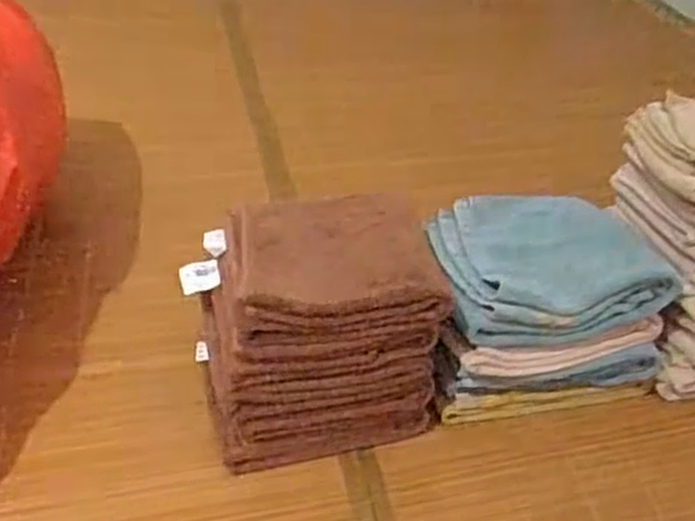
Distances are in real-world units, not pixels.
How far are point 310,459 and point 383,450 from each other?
0.169ft

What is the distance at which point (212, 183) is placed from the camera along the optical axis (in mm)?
914

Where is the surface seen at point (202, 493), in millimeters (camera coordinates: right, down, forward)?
(-96, 157, 541)

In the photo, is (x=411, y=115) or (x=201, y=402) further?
(x=411, y=115)

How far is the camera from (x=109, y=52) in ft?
3.606

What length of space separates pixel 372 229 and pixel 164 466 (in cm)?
21.9

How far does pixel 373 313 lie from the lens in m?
0.518

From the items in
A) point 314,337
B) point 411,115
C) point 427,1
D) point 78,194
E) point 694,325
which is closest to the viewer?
point 314,337

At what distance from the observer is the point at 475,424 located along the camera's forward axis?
1.876ft

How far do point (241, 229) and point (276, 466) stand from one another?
0.168m

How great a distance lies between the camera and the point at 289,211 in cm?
61.5

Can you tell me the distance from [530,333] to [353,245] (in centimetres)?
14.1

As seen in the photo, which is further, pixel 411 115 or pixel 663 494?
pixel 411 115

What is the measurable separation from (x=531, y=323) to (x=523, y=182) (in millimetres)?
367

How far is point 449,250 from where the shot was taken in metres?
0.631

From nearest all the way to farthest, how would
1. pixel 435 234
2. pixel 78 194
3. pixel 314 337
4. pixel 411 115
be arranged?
1. pixel 314 337
2. pixel 435 234
3. pixel 78 194
4. pixel 411 115

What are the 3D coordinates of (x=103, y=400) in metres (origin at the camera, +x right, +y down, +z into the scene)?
(-0.180, 0.106, 0.624)

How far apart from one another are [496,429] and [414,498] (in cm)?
8.1

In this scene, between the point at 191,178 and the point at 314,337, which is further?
the point at 191,178

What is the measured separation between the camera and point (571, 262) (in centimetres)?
60.4

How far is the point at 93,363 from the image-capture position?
0.658 metres

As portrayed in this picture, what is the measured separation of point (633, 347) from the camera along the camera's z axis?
58.4 centimetres

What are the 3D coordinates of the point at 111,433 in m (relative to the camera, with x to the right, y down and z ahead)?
(-0.166, 0.125, 0.593)
